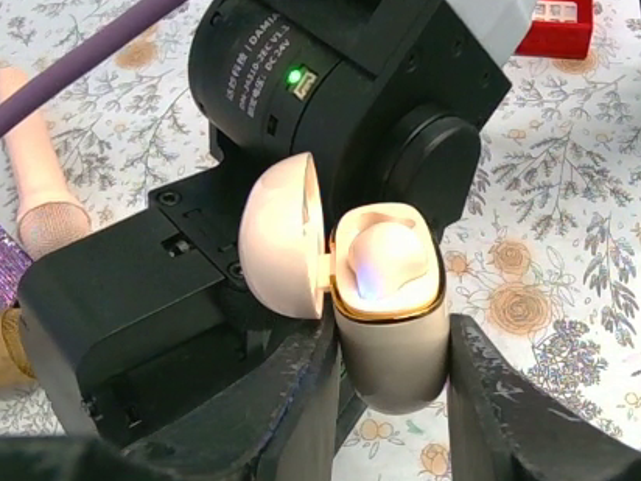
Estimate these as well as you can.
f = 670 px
1. distance from camera to the spot at pixel (25, 369)?
Roughly 17.2in.
2. Compute the depth of the spot at pixel (531, 150) in camera coordinates.
20.3in from the camera.
3. Find the depth of the spot at pixel (22, 221).
It's roughly 19.3in from the lens.
4. How far is the spot at pixel (238, 214) from me, looking through this camera?
Estimated at 8.2in.
5. the depth at the spot at pixel (400, 176)?
It's about 6.8in away.
6. Distance of the spot at pixel (481, 30) from the lens?
Looks like 7.0in.
7. Looking at this photo, what's the depth of the spot at pixel (543, 335)?
Depth: 16.7in.
